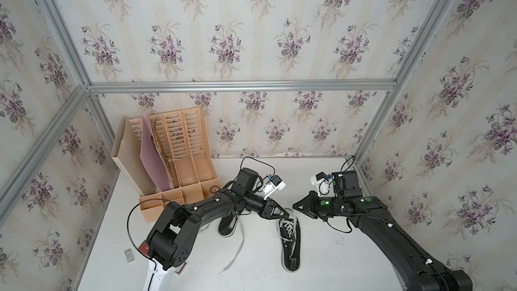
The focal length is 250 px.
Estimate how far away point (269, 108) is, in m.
1.076
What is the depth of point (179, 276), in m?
0.867
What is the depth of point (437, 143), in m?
0.824
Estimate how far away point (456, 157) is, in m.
0.755
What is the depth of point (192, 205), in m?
0.613
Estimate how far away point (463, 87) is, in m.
0.734
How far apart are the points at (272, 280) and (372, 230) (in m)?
0.420
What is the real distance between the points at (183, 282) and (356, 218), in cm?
59.3
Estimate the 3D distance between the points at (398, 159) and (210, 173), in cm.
79.6
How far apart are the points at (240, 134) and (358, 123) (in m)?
0.537
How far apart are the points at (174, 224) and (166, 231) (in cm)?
3.9
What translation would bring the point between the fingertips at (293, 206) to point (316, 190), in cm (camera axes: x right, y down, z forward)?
4.8, -5.8, -8.5
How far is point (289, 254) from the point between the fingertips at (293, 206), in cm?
18.3
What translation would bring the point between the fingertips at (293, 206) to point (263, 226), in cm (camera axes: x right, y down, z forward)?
-8.5, 9.6, 15.0
